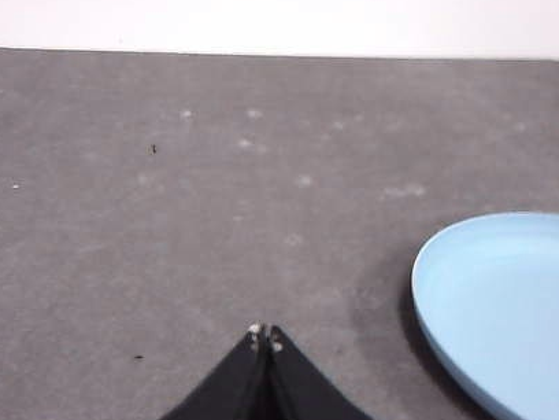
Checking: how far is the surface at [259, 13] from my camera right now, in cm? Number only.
75.1
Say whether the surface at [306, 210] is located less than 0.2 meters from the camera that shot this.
no
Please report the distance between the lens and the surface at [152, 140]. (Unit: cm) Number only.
53.2
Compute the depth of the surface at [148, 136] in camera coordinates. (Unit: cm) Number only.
53.8
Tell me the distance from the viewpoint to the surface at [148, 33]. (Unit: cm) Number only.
74.3
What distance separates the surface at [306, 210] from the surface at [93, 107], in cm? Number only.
25.9
